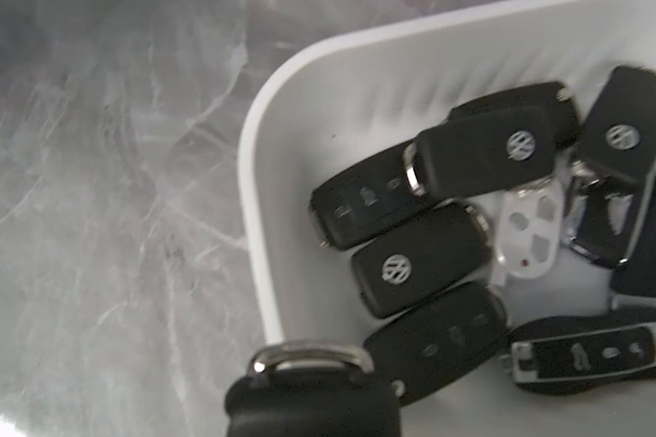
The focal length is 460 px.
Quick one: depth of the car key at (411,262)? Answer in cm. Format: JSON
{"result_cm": 21.1}
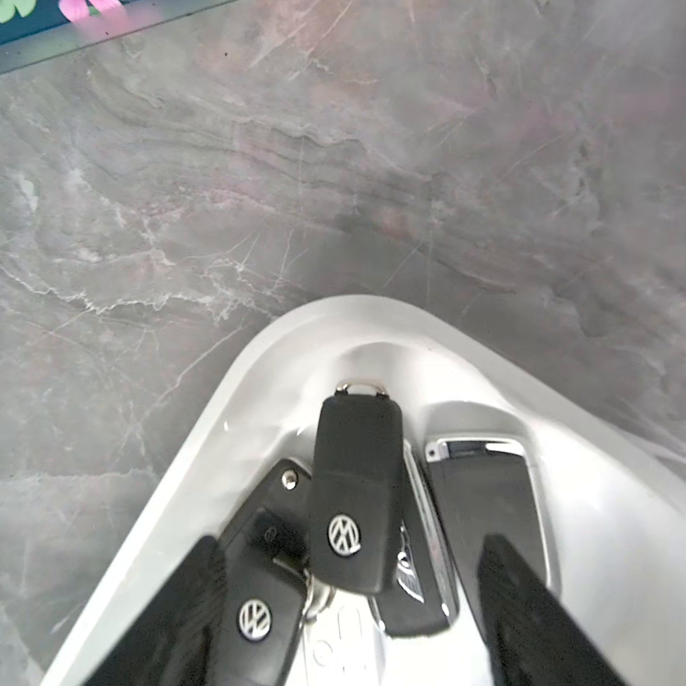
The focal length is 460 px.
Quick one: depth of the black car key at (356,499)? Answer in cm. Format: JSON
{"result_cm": 16.6}
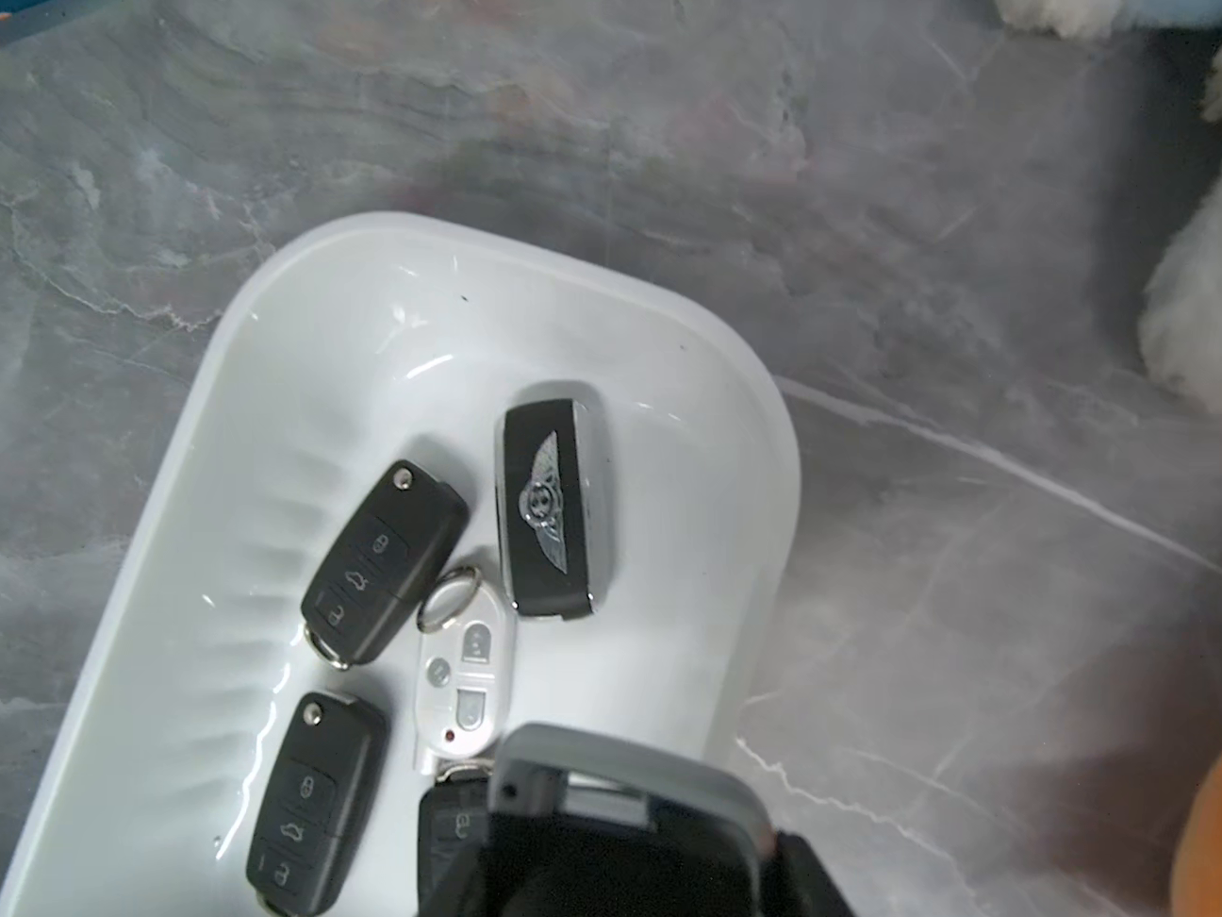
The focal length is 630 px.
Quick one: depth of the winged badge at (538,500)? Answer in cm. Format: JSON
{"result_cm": 19.8}
